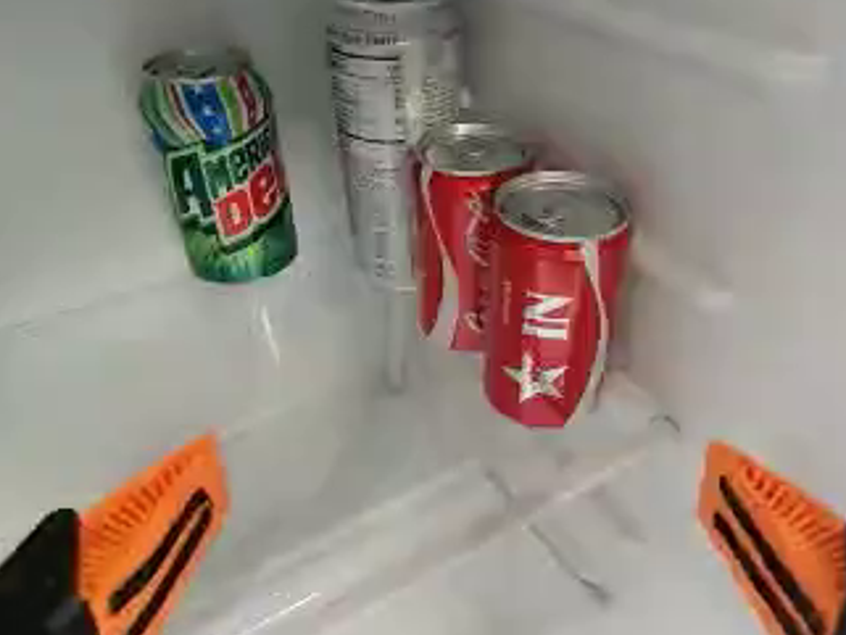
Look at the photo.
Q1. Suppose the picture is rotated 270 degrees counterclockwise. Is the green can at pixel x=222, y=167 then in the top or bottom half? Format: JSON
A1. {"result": "top"}

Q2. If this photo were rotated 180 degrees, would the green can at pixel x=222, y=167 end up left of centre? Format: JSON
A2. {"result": "no"}

